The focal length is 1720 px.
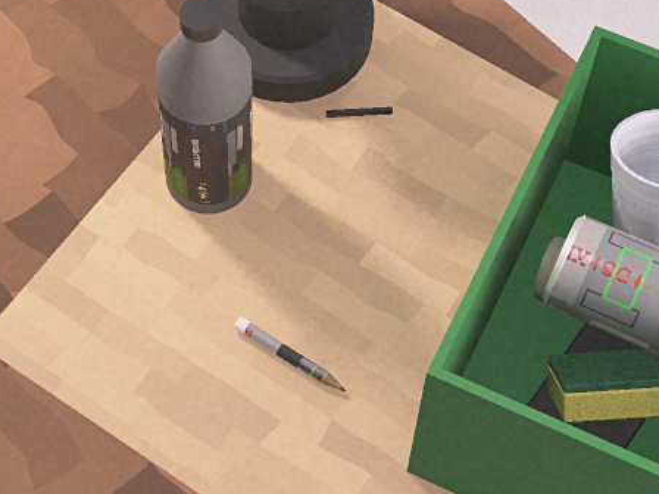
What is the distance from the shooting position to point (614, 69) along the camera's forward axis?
1.248 meters

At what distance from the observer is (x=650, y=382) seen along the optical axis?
47.36 inches

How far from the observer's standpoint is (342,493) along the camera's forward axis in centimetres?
123.3

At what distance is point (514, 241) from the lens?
48.46 inches

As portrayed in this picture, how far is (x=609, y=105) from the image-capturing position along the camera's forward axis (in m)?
1.285

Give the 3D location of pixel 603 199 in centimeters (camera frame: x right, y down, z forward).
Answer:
(21.3, -3.7, 135.3)

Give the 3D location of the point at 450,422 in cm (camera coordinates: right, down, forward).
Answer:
(7.9, 11.5, 113.9)

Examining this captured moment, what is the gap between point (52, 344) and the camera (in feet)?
4.199

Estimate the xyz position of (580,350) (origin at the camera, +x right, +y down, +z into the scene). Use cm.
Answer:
(18.4, 7.6, 128.1)

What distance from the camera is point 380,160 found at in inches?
53.80

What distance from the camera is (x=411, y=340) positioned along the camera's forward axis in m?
1.293

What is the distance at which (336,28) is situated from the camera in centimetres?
138.4
